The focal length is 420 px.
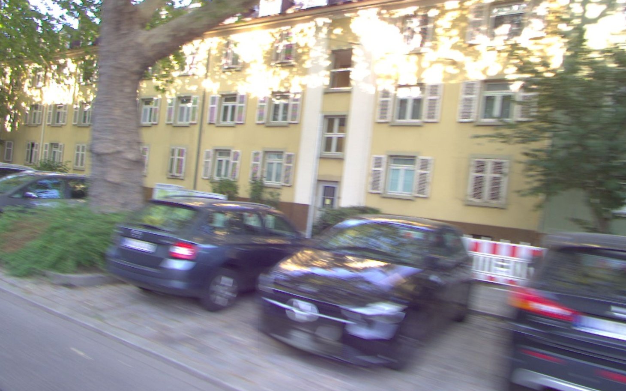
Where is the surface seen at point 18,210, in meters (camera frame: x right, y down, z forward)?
(-5.75, 0.29, 8.33)

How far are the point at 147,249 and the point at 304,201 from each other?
14.6 metres

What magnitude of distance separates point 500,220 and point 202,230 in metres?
12.9

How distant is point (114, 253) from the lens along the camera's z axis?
5.75 m

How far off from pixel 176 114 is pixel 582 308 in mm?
24891

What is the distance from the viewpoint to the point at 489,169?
15.8m

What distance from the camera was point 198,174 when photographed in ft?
78.3

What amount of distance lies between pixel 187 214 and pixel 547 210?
42.4 feet

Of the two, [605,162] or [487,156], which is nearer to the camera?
[605,162]

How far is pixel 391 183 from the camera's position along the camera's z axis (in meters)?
18.0

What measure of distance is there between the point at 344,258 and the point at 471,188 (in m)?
12.5

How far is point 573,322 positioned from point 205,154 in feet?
72.1

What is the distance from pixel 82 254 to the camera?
6.63 metres

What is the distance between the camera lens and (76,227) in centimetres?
729

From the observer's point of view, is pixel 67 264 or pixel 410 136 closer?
pixel 67 264

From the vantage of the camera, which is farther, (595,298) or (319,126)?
(319,126)

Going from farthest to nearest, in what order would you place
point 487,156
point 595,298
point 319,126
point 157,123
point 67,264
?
point 157,123 → point 319,126 → point 487,156 → point 67,264 → point 595,298

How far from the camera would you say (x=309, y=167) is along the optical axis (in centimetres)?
1979

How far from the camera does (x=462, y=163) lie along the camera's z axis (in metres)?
16.3

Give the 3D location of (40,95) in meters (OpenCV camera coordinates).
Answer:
(-21.29, -7.51, 33.66)

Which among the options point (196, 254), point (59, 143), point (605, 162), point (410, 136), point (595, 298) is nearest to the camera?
point (595, 298)

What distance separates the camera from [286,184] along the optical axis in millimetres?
20531

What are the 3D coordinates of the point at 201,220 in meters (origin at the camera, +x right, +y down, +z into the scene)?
(-1.48, 0.32, 5.60)
